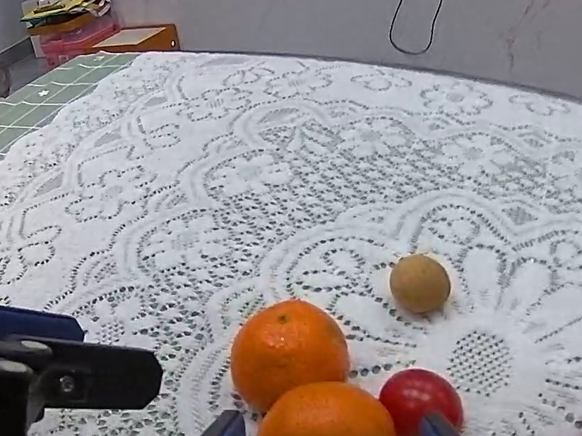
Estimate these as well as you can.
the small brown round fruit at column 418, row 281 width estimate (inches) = 1.1
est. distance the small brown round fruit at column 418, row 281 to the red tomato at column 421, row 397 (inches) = 2.6
